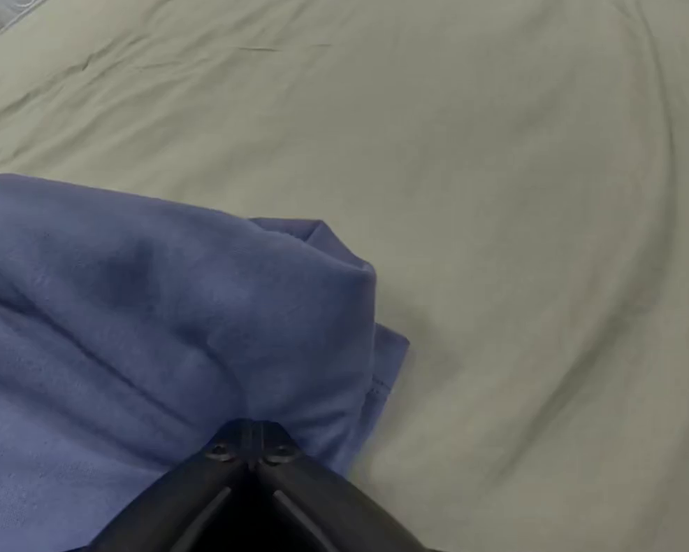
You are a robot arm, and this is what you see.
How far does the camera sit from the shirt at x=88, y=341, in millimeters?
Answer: 153
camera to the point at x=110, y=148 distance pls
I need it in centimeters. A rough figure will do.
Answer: 20
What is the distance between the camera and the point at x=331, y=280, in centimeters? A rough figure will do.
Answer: 15
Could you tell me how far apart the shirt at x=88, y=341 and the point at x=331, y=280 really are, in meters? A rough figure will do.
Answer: 0.11
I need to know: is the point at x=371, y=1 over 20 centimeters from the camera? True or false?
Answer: true
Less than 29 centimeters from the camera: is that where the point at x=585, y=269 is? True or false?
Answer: true
